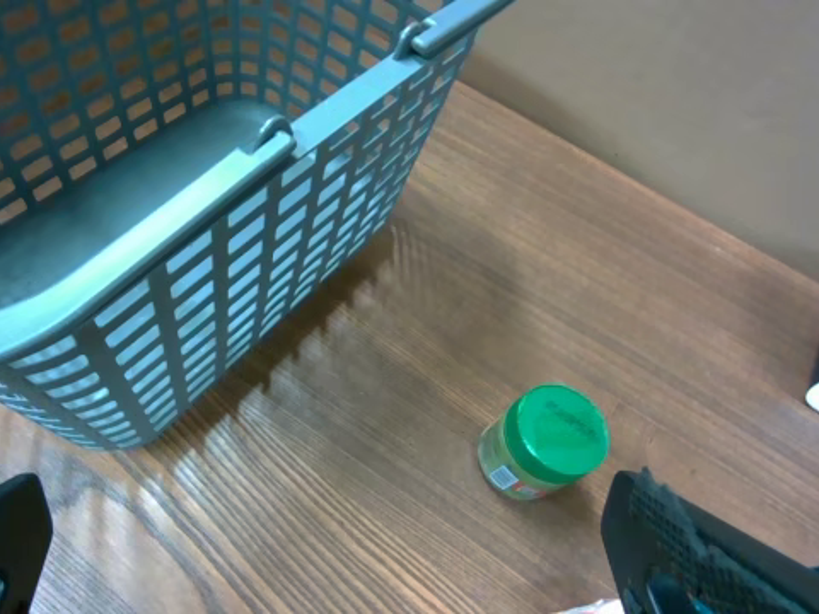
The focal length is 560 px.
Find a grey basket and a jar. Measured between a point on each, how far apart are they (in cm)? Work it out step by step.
Grey basket: at (91, 176), depth ~ 52.7 cm
Jar: at (545, 442), depth ~ 37.3 cm
Offset in the image plane ~ 43.1 cm
Depth offset = 52.7 - 37.3 = 15.4 cm
Total distance = sqrt(offset in the image plane**2 + depth offset**2) = sqrt(43.1**2 + 15.4**2) = 45.8 cm
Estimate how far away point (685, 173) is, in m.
0.612
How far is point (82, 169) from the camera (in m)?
0.522
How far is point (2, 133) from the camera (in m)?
0.438
